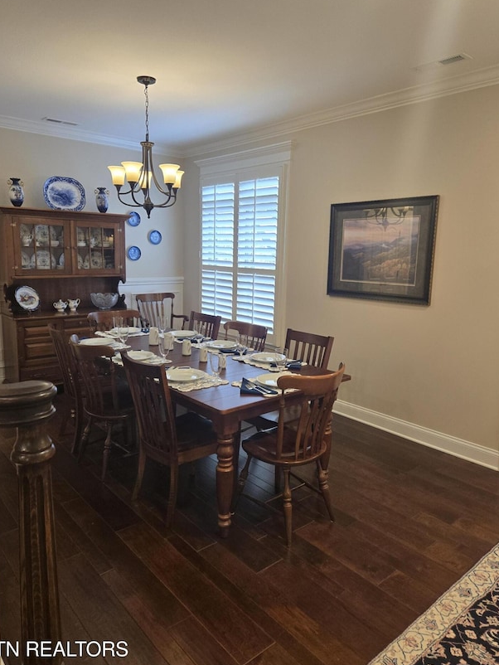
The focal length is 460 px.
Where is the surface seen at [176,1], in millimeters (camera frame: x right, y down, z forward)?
(-378, -1725, 2394)

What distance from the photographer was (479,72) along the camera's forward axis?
10.7 ft

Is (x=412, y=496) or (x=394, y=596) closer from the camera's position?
(x=394, y=596)

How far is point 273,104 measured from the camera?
13.7 feet

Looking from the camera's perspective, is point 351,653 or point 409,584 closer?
point 351,653

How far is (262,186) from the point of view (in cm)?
505

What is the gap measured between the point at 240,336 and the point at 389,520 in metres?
2.07

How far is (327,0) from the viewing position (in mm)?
2365

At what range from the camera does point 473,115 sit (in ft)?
11.1

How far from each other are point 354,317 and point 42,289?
3.40 meters

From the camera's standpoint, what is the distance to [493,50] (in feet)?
9.66

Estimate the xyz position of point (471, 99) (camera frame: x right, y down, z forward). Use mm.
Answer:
(1613, -1699, 3381)

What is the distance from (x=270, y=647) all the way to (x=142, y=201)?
518 cm

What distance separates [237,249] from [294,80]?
86.7 inches

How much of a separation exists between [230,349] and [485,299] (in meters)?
1.93

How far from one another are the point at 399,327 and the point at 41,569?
11.4ft

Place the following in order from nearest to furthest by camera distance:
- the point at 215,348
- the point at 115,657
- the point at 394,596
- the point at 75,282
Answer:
1. the point at 115,657
2. the point at 394,596
3. the point at 215,348
4. the point at 75,282

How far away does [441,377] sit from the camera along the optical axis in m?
3.74

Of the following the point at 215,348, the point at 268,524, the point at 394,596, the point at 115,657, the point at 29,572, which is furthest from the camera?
the point at 215,348

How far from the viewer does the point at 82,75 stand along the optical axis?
3.46m

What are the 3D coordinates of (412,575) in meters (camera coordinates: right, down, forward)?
(0.80, 1.20, 2.31)

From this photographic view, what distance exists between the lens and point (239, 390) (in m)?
2.73
